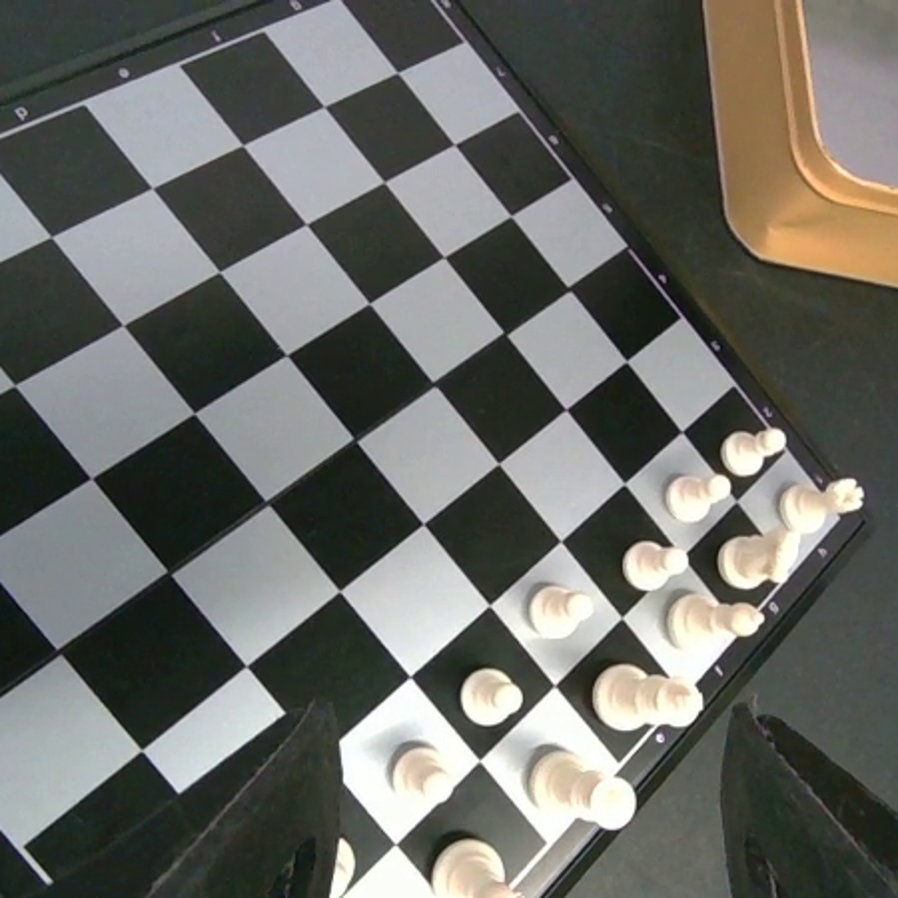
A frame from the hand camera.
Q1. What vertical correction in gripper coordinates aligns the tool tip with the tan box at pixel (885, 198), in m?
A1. 0.043 up

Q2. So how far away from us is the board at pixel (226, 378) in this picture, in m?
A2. 0.223

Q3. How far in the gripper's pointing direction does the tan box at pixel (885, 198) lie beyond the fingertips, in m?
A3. 0.232

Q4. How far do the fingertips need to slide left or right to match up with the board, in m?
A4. 0.089 left

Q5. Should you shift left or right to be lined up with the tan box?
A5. right

